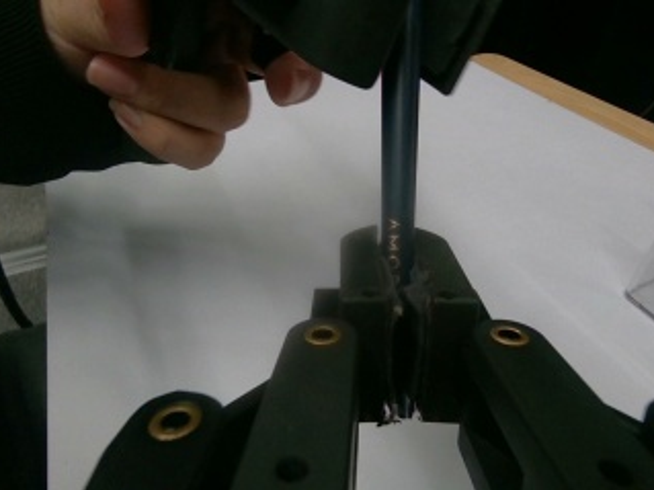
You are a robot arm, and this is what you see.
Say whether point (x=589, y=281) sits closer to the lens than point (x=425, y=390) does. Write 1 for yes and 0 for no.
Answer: 0
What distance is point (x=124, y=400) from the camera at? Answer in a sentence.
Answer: Point (x=124, y=400) appears at a camera distance of 23.0 cm.
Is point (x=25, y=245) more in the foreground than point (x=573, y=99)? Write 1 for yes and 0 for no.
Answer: 0
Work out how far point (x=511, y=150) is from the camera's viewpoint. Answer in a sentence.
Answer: Point (x=511, y=150) sits 40.3 cm from the camera.
